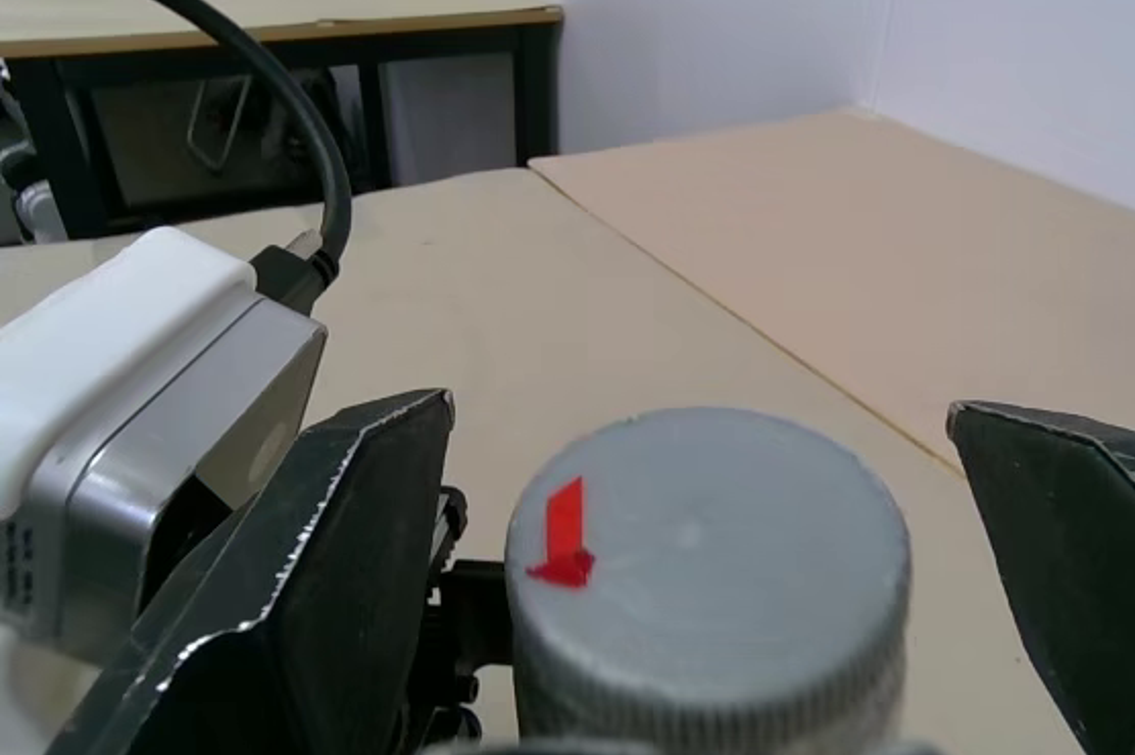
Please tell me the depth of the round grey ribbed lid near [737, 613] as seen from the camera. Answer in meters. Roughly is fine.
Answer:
The distance between the lens and the round grey ribbed lid near [737, 613] is 0.07 meters.
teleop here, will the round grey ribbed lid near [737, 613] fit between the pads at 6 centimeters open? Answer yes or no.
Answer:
Yes.
